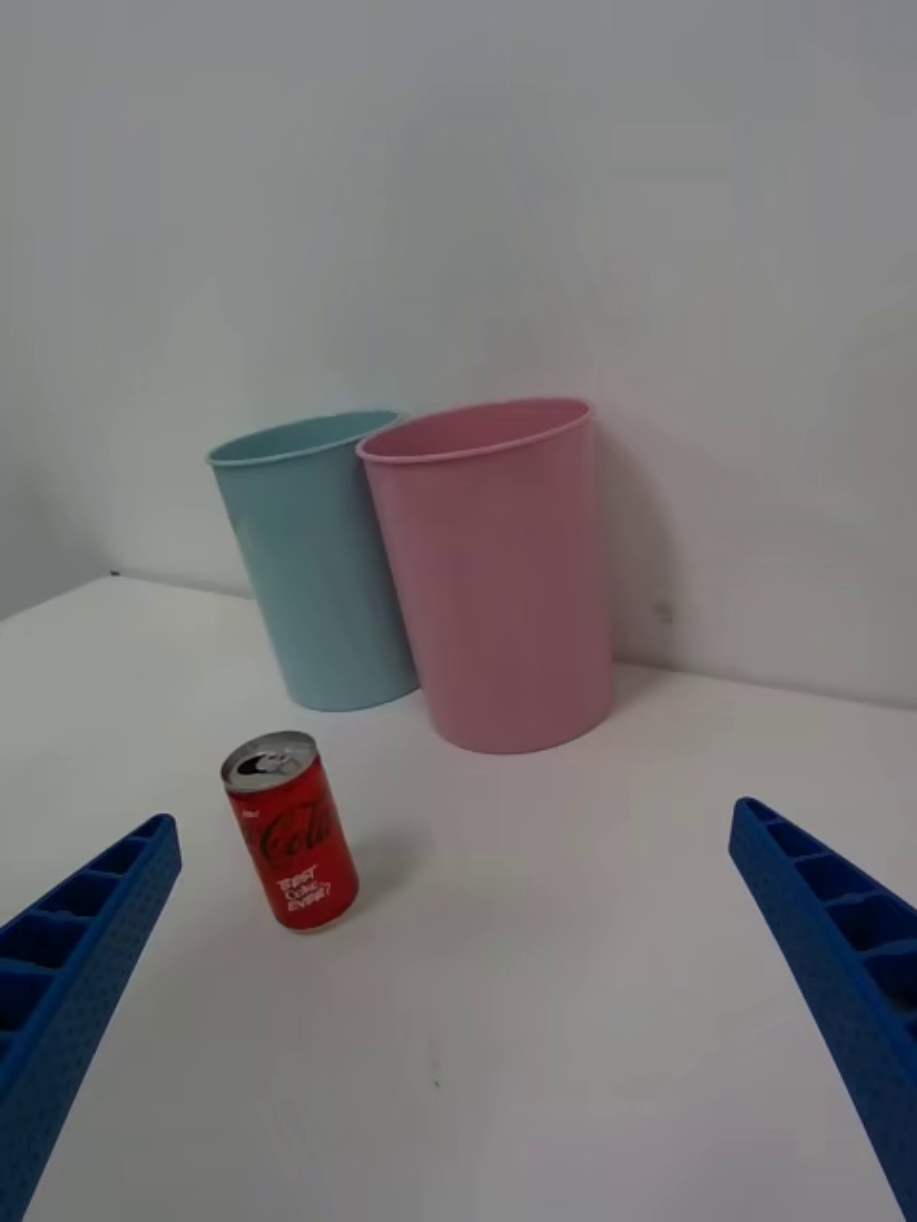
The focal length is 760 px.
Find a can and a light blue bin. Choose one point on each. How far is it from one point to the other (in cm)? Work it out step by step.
Can: pixel (281, 795), depth ≈ 38.2 cm
Light blue bin: pixel (304, 520), depth ≈ 56.9 cm
Difference in the image plane ≈ 16.6 cm
Depth difference = 56.9 - 38.2 = 18.7 cm
Total distance = sqrt(difference in the image plane^2 + depth difference^2) = sqrt(16.6^2 + 18.7^2) = 25.0 cm
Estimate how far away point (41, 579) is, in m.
1.306
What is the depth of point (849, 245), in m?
0.421
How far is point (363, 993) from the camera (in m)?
0.379
